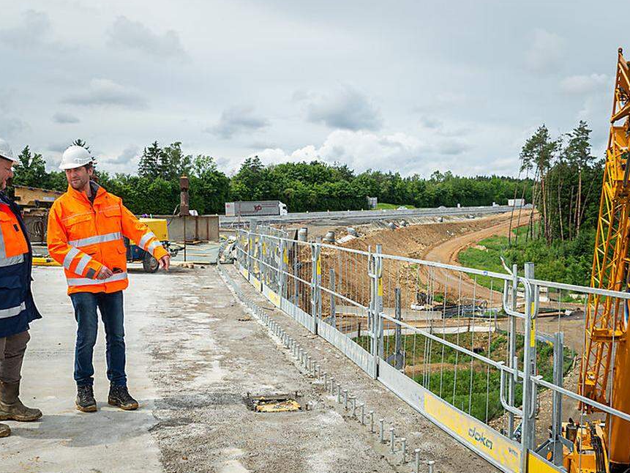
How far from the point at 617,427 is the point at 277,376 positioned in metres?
3.71

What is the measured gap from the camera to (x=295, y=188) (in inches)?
3113

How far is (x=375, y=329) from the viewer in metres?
6.88

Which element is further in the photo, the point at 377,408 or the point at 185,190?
the point at 185,190

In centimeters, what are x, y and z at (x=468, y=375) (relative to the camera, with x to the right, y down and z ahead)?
(436, 394, 1784)

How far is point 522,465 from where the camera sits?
4.18 metres

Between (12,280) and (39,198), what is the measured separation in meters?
29.4

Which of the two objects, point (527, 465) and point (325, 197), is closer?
point (527, 465)

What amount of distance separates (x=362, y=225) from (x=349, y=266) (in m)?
23.5

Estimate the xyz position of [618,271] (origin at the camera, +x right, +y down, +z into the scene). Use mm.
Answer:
(3642, 418, 7414)

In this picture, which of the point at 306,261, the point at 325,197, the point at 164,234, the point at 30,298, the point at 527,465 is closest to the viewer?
the point at 527,465

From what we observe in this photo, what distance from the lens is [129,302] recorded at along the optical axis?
42.4 feet

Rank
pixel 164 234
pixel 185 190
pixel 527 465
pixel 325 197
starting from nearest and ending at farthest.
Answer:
pixel 527 465 → pixel 164 234 → pixel 185 190 → pixel 325 197

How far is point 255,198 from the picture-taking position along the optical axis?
7515 centimetres

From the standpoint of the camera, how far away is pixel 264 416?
5.52 meters

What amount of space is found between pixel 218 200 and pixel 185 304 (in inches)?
2302

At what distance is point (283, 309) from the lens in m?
11.8

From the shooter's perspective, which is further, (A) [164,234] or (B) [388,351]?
(A) [164,234]

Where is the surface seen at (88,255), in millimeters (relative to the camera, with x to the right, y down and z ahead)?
(-1832, 152, 5357)

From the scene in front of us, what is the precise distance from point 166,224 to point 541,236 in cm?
4091

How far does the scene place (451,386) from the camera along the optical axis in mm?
16512

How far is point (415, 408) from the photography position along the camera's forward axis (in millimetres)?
5793

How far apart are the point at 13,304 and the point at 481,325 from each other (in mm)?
12573
